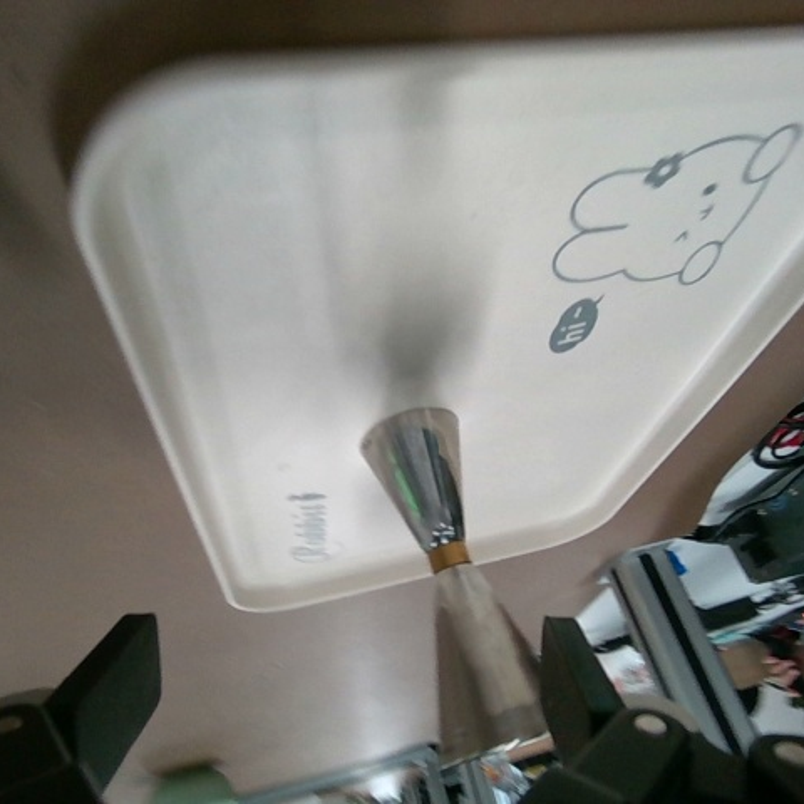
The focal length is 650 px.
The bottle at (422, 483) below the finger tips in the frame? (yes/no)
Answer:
no
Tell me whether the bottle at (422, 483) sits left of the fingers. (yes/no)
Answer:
no
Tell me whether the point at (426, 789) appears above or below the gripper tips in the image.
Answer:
below
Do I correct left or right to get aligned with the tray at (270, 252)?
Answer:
left
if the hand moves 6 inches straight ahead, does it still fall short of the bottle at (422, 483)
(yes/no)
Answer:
no
